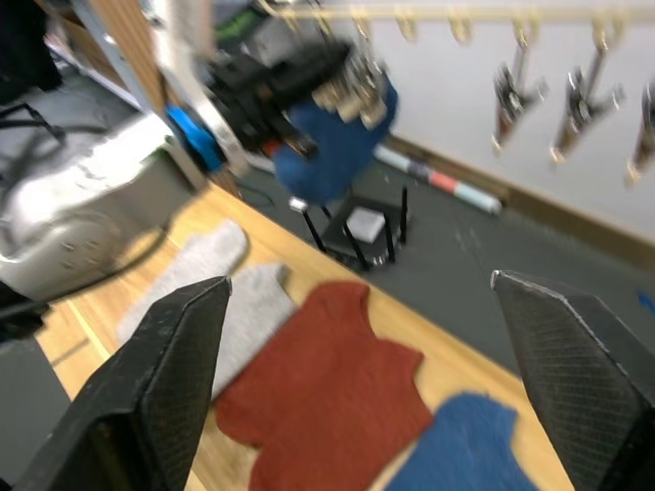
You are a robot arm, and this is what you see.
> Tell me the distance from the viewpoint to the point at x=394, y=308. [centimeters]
40.0
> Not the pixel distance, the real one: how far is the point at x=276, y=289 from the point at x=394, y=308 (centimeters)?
12.3
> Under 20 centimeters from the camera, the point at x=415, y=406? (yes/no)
no
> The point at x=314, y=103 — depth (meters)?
0.287
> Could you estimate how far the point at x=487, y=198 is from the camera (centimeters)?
125.0
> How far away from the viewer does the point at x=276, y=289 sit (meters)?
0.427
